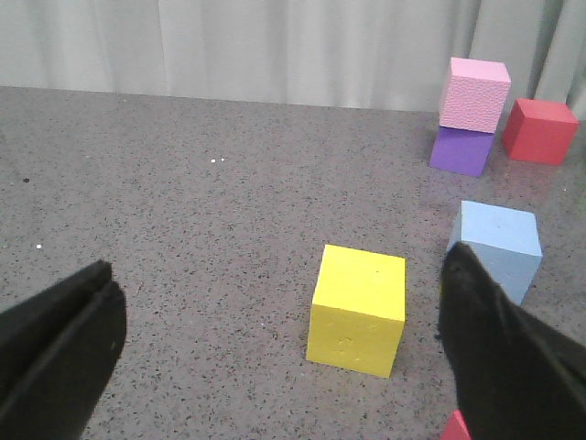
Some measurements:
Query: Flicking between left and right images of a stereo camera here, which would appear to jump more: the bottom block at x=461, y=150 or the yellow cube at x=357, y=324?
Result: the yellow cube
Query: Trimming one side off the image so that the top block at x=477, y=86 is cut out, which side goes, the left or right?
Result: right
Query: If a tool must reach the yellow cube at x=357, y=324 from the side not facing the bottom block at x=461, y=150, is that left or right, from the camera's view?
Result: left
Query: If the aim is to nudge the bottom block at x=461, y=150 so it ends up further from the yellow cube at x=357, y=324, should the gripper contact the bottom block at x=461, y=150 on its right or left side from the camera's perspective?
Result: left
